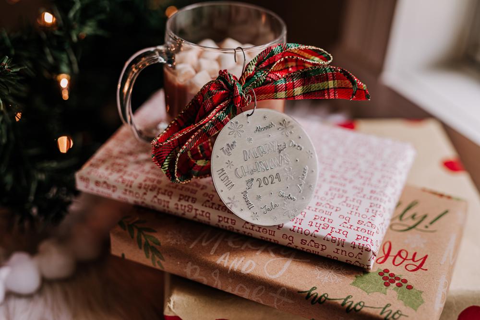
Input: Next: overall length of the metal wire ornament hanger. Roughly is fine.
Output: 4 cm.
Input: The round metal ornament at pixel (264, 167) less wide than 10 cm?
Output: Yes.
